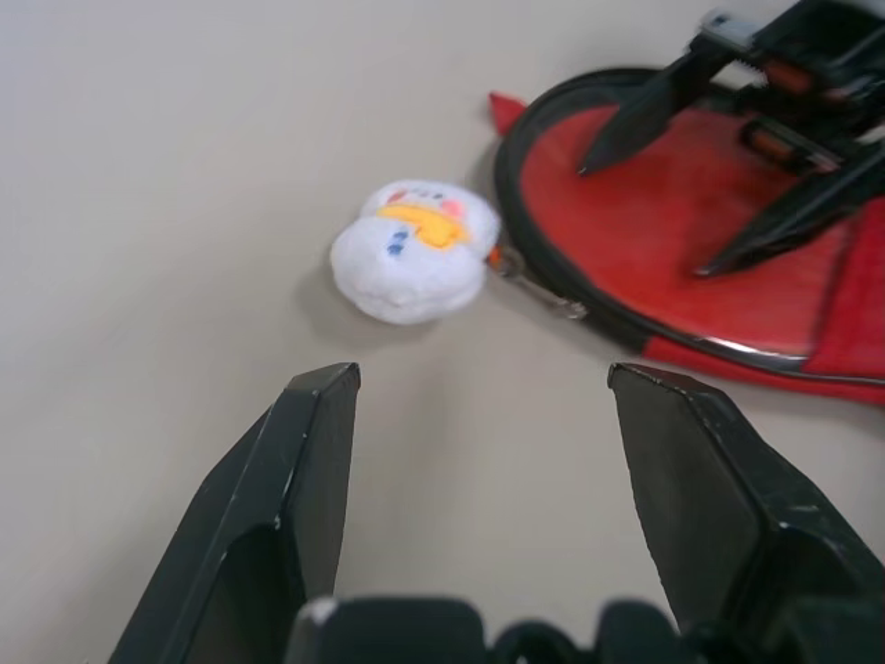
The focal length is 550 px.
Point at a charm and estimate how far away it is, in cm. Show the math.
Location: (416, 253)
Edge pixels: (341, 231), (486, 272)
Size in pixels = sqrt((486 - 341)^2 + (272 - 231)^2) = 151 px
Real size ≈ 5.4 cm
Depth = focal length * real size / size in pixels = 550 * 5.4 / 151 = 19.7 cm
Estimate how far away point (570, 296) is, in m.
0.211
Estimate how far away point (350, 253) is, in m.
0.189
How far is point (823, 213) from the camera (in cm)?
18.7
